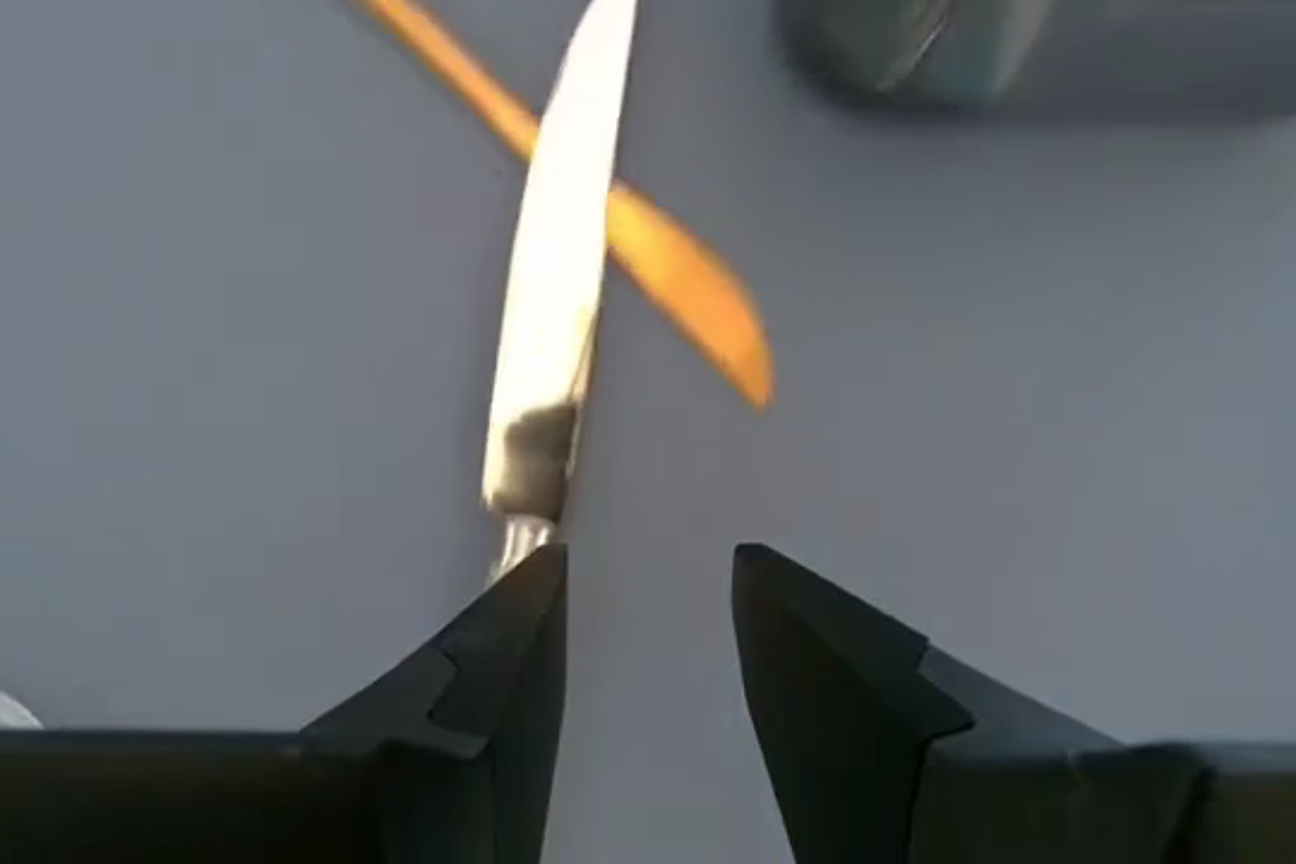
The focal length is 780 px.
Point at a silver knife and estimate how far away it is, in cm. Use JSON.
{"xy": [560, 226], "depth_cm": 17.0}
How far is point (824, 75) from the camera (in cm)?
17.2
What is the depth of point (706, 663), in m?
0.168
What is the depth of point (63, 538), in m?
0.174
